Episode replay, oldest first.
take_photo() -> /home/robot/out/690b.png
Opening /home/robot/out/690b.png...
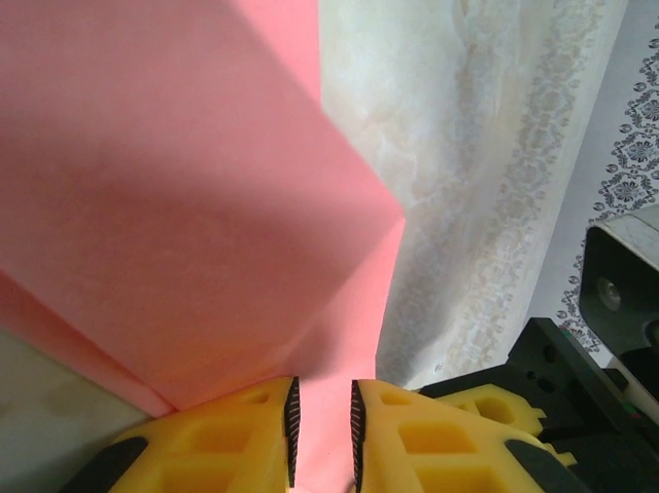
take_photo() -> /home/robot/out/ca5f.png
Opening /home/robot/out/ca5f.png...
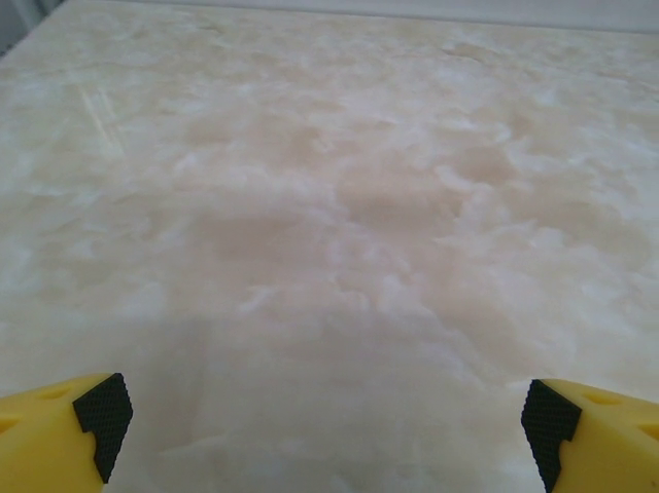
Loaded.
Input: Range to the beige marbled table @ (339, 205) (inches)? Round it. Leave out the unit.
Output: 9
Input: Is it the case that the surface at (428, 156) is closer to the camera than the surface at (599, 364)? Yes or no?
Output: no
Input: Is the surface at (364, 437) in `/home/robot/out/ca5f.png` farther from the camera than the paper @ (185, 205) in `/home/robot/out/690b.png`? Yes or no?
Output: yes
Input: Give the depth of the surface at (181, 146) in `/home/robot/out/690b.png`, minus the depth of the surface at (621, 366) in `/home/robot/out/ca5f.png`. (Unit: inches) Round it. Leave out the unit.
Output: -4
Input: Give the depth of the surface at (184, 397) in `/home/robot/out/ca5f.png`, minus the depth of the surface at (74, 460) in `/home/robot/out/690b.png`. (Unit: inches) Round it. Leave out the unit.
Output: 4
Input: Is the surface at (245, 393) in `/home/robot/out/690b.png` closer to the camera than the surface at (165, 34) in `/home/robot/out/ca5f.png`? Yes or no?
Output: yes
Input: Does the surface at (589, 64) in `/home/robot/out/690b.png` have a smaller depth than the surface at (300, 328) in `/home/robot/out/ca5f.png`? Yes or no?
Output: no
